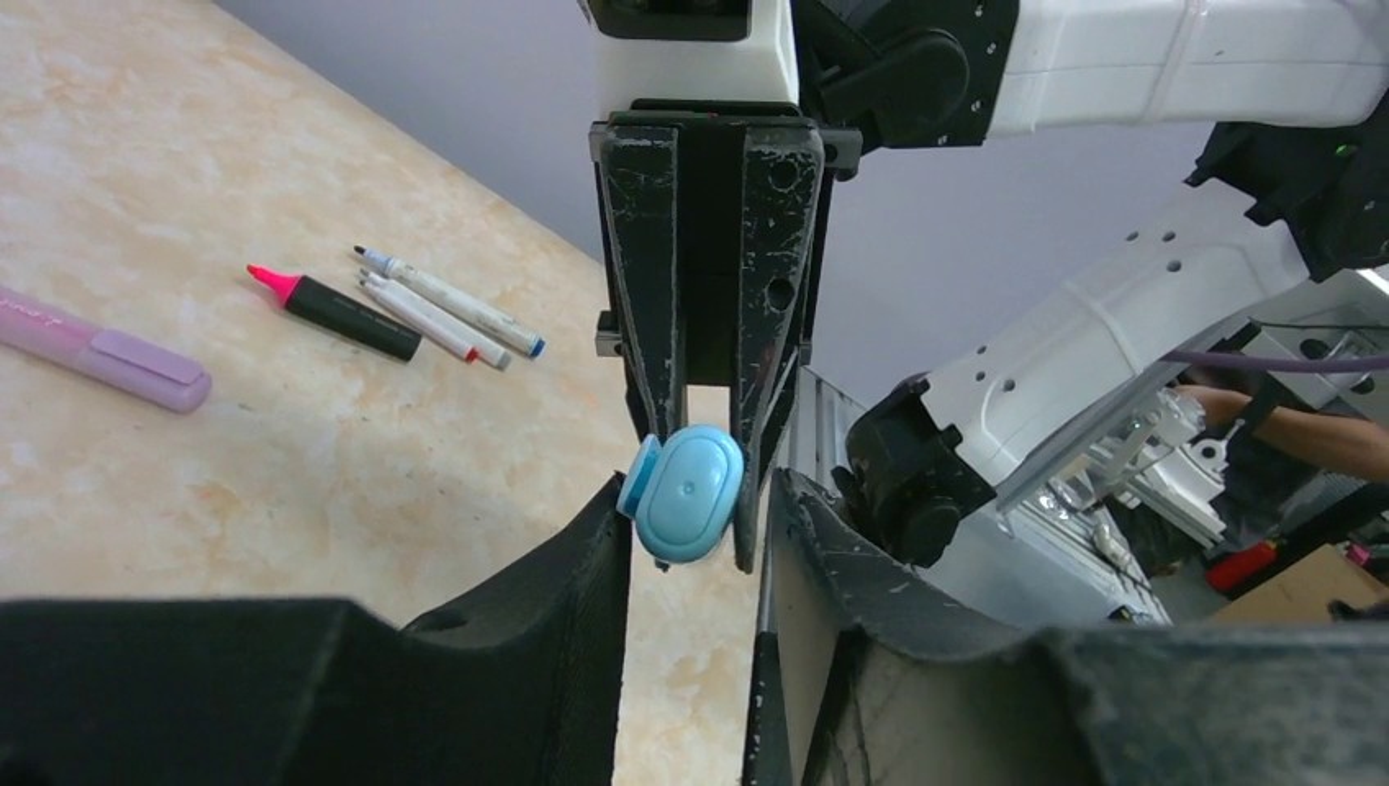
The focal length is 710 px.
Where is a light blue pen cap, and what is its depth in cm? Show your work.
Location: (677, 498)
Endpoints: (653, 556), (708, 428)
Size in pixels = sqrt((708 - 653)^2 + (556 - 428)^2) = 139 px
Physical size: about 2.2 cm
Depth = focal length * physical size / size in pixels = 710 * 2.2 / 139 = 11.2 cm
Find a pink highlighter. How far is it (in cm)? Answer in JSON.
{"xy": [108, 356], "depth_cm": 30.3}
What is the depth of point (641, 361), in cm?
20.7
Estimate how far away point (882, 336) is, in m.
0.76
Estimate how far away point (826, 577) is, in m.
0.09
